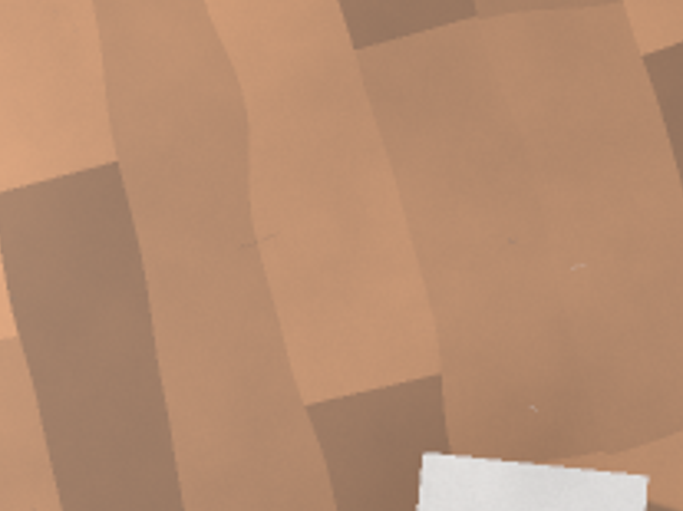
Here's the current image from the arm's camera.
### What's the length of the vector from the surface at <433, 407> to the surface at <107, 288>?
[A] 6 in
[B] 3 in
[B]

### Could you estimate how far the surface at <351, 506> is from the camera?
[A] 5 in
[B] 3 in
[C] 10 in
[C]

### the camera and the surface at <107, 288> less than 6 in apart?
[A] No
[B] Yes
[A]

